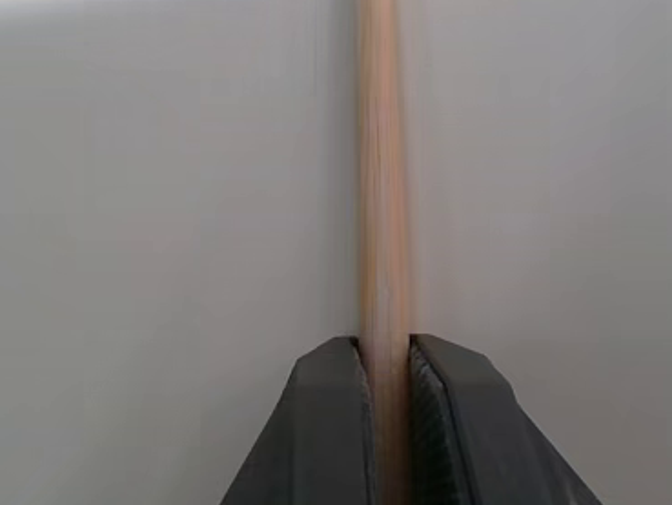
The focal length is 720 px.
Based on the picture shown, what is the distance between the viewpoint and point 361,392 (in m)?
0.075

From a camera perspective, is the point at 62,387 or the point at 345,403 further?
the point at 62,387

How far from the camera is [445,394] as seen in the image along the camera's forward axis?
0.077m

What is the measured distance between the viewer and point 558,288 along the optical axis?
0.338ft

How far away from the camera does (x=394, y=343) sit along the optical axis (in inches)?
3.73

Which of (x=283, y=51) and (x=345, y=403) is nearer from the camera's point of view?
(x=345, y=403)

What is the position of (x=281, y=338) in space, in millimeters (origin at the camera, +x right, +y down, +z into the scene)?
(-8, 12, 101)

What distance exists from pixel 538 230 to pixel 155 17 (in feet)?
0.249

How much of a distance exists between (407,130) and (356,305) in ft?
0.101

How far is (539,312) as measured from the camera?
3.99 inches

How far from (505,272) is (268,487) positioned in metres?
0.053

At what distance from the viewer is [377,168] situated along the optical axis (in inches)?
4.31

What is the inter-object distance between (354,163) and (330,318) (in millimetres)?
26

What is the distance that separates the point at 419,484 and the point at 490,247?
0.040m

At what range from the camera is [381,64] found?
117 mm

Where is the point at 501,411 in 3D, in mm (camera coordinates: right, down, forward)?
(17, 16, 73)

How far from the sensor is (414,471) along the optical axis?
8.4 centimetres

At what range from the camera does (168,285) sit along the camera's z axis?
10.6cm

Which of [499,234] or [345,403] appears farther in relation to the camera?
[499,234]

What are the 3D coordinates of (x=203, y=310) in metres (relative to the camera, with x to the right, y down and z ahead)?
(-0.019, 0.009, 0.104)
